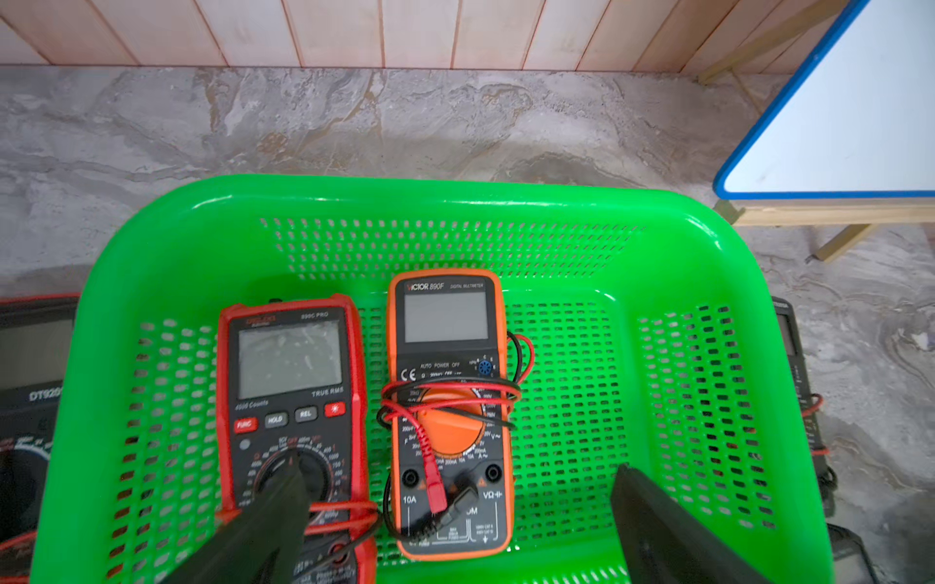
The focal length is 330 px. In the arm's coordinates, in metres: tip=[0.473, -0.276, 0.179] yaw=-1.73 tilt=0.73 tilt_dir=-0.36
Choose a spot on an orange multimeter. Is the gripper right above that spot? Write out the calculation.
Orange multimeter: pixel (448, 405)
Where the gripper would land: (429, 434)
Offset right in the picture ≈ 0.011 m
Offset up in the picture ≈ 0.016 m
Picture right, in the arm's axes = (cos(yaw), sin(yaw)) = (cos(-1.73), sin(-1.73)) = (-0.159, -0.987)
Picture up, in the arm's axes = (-sin(yaw), cos(yaw)) = (0.987, -0.159)
Move = offset right × picture right + offset up × picture up = 0.011 × (-0.159, -0.987) + 0.016 × (0.987, -0.159) = (0.014, -0.013) m
Target = tip + move = (0.473, -0.276) + (0.014, -0.013) = (0.487, -0.289) m
Distance to move = √(0.014² + (-0.013)²) = 0.019 m
Lined up (within 0.02 m)? 0.019 < 0.02, so yes
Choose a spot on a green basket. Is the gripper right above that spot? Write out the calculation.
Green basket: pixel (682, 313)
Where the gripper would land: (429, 434)
Offset right in the picture ≈ 0.186 m
Offset up in the picture ≈ 0.074 m
Picture right, in the arm's axes = (cos(yaw), sin(yaw)) = (cos(-1.73), sin(-1.73)) = (-0.159, -0.987)
Picture up, in the arm's axes = (-sin(yaw), cos(yaw)) = (0.987, -0.159)
Move = offset right × picture right + offset up × picture up = 0.186 × (-0.159, -0.987) + 0.074 × (0.987, -0.159) = (0.043, -0.195) m
Target = tip + move = (0.473, -0.276) + (0.043, -0.195) = (0.516, -0.471) m
Distance to move = √(0.043² + (-0.195)²) = 0.200 m
Lined up (within 0.02 m)? 0.200 ≥ 0.02, so no
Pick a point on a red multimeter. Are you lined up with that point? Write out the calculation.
Red multimeter: pixel (291, 384)
Where the gripper would land: (429, 434)
Offset right in the picture ≈ -0.078 m
Offset up in the picture ≈ 0.028 m
Picture right, in the arm's axes = (cos(yaw), sin(yaw)) = (cos(-1.73), sin(-1.73)) = (-0.159, -0.987)
Picture up, in the arm's axes = (-sin(yaw), cos(yaw)) = (0.987, -0.159)
Move = offset right × picture right + offset up × picture up = -0.078 × (-0.159, -0.987) + 0.028 × (0.987, -0.159) = (0.040, 0.073) m
Target = tip + move = (0.473, -0.276) + (0.040, 0.073) = (0.513, -0.203) m
Distance to move = √(0.040² + 0.073²) = 0.083 m
Lined up (within 0.02 m)? 0.083 ≥ 0.02, so no
